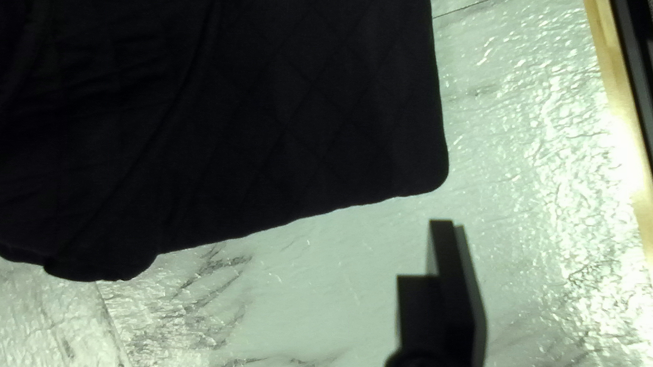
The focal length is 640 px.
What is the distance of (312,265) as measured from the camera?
369mm

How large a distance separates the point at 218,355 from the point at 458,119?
0.194 meters

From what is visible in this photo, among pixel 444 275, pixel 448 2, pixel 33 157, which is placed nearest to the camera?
pixel 444 275

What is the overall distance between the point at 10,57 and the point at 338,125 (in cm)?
15.8

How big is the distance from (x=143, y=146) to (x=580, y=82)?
0.790ft

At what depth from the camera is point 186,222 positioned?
0.338m

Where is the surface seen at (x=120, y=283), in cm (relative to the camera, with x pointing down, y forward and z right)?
(5.7, 36.6, -11.6)

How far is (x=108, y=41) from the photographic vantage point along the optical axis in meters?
0.324

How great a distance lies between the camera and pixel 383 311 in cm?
37.3

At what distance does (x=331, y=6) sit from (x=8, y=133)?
16.7cm

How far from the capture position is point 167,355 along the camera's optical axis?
14.58 inches

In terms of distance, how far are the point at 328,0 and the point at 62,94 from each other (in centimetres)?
13.7

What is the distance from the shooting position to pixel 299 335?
0.372m

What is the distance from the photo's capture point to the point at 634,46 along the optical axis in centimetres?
36.3

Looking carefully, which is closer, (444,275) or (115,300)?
(444,275)

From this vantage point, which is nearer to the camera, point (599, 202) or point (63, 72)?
point (63, 72)

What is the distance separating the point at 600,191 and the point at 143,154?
0.843ft

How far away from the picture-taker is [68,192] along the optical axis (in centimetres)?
31.8

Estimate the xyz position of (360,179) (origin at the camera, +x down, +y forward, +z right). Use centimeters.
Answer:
(-0.2, 34.6, 1.8)

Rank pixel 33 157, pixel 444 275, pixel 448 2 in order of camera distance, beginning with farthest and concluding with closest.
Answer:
pixel 448 2 > pixel 33 157 > pixel 444 275

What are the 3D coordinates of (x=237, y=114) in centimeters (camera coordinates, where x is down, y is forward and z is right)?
(-3.5, 33.8, -4.5)

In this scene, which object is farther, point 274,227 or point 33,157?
point 274,227

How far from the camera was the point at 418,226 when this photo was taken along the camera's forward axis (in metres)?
0.369
